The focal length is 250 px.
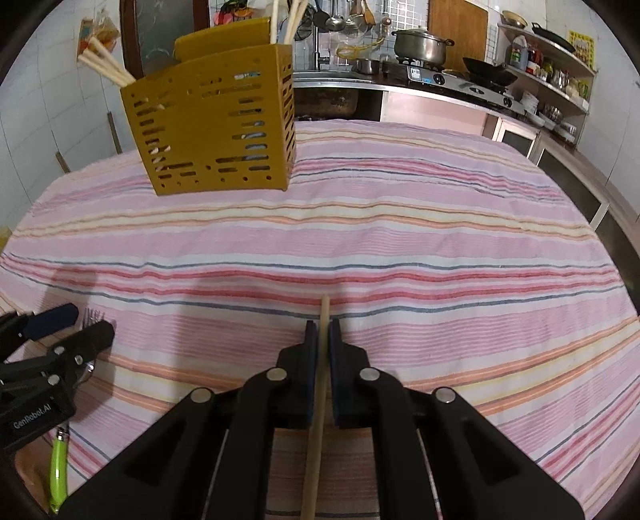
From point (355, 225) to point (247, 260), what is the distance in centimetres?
7.9

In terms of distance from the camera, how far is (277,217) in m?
0.18

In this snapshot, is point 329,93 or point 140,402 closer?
point 140,402

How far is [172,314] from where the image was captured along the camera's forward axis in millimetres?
126

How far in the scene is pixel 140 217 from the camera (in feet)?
0.63

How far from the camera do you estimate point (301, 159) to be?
24.5 cm

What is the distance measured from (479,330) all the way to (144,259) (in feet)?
0.77

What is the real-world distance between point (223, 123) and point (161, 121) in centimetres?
6.3

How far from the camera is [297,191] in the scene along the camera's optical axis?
20.7cm

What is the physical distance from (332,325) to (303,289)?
33 millimetres

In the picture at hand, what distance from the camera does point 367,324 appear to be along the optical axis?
4.94 inches

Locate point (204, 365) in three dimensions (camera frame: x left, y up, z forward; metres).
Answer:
(0.060, -0.053, 0.109)

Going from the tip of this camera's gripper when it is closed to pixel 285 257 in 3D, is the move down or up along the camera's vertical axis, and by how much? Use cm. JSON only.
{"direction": "up", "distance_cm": 4.0}

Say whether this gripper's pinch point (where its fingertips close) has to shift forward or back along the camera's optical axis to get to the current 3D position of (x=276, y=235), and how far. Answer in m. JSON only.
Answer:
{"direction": "forward", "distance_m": 0.039}

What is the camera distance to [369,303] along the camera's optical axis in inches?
5.25

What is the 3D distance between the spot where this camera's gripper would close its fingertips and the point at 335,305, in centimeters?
1.5

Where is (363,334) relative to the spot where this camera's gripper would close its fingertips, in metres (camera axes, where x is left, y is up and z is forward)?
(-0.021, 0.000, -0.007)

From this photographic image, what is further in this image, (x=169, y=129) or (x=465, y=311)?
(x=169, y=129)

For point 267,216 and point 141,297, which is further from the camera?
point 267,216

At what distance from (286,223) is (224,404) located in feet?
0.44

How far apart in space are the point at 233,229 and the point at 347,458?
0.528 feet

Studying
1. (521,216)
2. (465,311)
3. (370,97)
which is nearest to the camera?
(465,311)

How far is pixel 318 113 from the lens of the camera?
0.87m

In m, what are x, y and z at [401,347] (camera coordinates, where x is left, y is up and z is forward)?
(-0.041, -0.044, 0.116)

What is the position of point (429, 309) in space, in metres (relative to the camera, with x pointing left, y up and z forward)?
(-0.062, -0.027, 0.130)

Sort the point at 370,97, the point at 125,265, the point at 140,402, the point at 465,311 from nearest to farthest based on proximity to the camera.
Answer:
the point at 140,402 < the point at 465,311 < the point at 125,265 < the point at 370,97

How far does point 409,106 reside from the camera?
2.625 feet
